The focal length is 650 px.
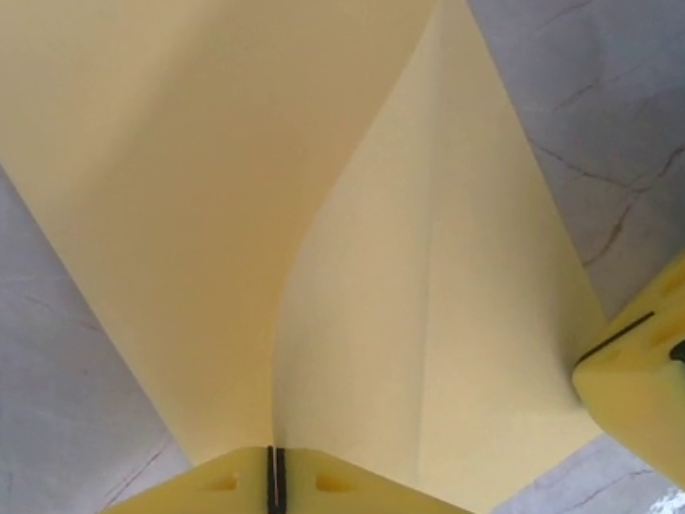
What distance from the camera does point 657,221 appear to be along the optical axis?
15.5 cm

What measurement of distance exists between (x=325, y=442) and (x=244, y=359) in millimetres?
24

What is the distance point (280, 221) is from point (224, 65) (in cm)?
3.2

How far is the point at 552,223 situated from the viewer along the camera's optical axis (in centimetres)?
14.6

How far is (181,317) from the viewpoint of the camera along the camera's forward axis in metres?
0.121

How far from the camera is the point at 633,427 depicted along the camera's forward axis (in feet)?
0.430

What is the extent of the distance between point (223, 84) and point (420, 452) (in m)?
0.086

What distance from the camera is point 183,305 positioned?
0.397 ft

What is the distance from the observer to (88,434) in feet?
0.385

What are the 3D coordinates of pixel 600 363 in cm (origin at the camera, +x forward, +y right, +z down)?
(13.6, 5.1, 2.1)

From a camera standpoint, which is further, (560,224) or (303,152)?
(560,224)

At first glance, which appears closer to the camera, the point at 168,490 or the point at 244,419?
the point at 168,490

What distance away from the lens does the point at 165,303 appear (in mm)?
120

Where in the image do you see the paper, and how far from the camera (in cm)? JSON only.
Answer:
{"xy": [251, 139], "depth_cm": 12.3}

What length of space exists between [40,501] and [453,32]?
0.401 ft

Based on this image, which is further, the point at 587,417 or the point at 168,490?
the point at 587,417

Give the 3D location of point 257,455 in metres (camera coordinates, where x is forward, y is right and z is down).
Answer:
(0.085, -0.011, 0.026)

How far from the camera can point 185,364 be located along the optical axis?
0.122 metres
